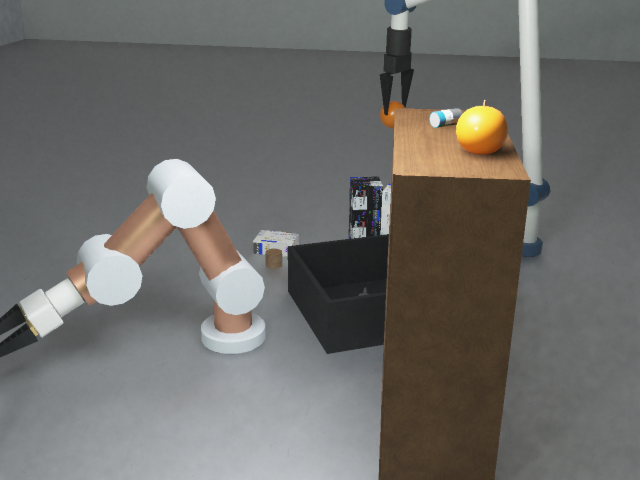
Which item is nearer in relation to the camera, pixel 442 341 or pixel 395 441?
pixel 442 341

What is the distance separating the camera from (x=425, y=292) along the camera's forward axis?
1.103 metres

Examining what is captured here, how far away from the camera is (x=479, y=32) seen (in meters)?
4.872

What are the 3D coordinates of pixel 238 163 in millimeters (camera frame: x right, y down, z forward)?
(-296, -278, 2813)

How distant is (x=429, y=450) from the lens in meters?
1.210

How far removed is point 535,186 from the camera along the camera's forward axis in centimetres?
200.1

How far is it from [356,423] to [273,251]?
701 mm

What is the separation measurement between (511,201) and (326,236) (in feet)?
3.873

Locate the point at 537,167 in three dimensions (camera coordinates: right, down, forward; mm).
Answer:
(562, -187, 1998)

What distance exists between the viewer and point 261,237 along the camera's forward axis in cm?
208.5

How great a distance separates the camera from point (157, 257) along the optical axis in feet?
6.736

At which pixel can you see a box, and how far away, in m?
(365, 207), 2.031 m

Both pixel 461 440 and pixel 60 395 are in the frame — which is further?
pixel 60 395

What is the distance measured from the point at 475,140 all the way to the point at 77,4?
4775mm

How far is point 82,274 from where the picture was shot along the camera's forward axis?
147.1 cm

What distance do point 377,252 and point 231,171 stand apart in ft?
3.218

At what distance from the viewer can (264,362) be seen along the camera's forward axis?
158.4 centimetres

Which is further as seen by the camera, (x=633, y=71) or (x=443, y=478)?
(x=633, y=71)
